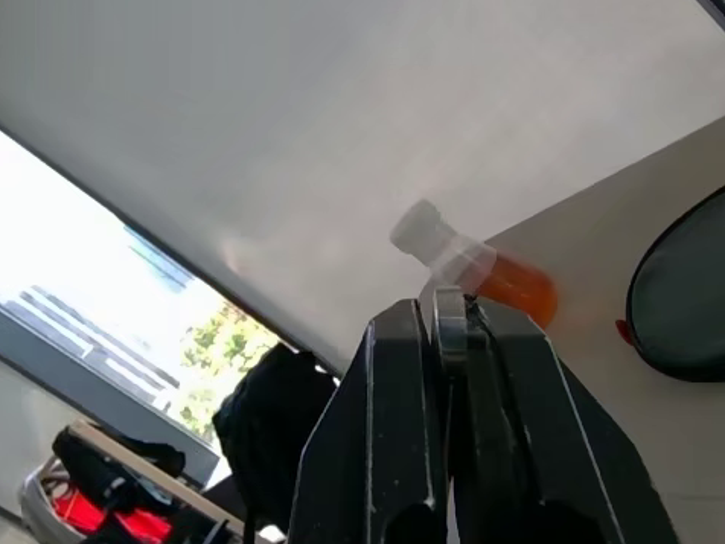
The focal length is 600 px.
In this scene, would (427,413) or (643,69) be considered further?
(643,69)

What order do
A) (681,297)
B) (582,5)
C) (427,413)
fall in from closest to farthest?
(427,413)
(681,297)
(582,5)

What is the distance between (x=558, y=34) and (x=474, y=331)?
850 mm

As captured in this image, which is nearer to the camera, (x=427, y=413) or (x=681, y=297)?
(x=427, y=413)

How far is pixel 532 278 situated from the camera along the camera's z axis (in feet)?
1.982

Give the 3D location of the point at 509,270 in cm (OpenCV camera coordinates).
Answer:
(15.0, -0.2, 60.6)

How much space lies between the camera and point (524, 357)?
0.071 meters

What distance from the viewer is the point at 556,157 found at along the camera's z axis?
3.111 ft

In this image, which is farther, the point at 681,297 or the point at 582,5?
the point at 582,5

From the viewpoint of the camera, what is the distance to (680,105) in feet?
2.590

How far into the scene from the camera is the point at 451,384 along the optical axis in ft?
0.235

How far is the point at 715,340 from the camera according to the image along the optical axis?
0.386 meters

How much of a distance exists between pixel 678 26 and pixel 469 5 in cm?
28.0

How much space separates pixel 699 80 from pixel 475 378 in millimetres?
846

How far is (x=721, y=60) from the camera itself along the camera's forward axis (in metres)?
0.725

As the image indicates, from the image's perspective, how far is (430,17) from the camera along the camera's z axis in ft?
2.920

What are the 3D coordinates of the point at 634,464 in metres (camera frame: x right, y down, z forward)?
(0.028, 0.020, 0.061)

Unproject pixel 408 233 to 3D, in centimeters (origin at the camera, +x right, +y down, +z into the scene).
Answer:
(4.9, -4.0, 62.4)

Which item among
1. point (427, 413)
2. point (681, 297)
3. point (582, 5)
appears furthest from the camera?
point (582, 5)

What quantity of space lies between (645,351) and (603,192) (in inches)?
11.54

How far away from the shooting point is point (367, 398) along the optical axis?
69 mm

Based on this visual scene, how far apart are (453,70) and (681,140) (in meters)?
0.421
